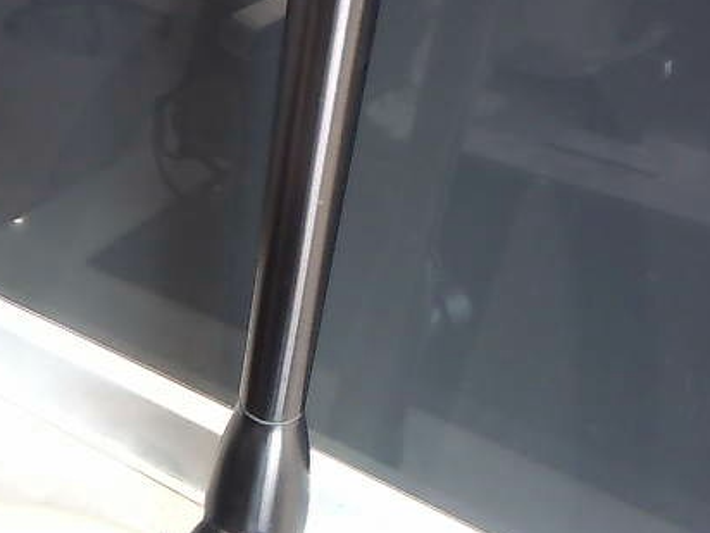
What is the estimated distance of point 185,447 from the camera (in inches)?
16.10

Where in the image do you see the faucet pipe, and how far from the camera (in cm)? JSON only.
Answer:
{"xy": [314, 183], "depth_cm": 23.0}

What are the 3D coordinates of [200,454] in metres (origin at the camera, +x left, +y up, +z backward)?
(0.081, -0.099, -0.406)

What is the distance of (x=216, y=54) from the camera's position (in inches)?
11.67

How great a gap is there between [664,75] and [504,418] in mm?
148

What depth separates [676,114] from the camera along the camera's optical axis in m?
0.248

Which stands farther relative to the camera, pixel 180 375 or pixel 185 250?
pixel 180 375

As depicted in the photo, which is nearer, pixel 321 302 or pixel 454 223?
pixel 321 302

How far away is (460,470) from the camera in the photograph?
0.350 meters

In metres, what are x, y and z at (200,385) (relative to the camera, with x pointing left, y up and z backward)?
(0.080, -0.061, -0.399)

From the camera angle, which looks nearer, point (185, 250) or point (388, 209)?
point (388, 209)

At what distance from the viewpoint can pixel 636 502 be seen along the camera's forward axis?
0.318 meters

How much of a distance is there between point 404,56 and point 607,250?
0.096 m

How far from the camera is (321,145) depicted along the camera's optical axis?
0.730 ft

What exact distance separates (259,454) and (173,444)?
142 mm

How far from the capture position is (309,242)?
0.241 metres

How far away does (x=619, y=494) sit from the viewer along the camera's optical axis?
32.0 centimetres

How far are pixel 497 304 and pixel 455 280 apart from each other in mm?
18
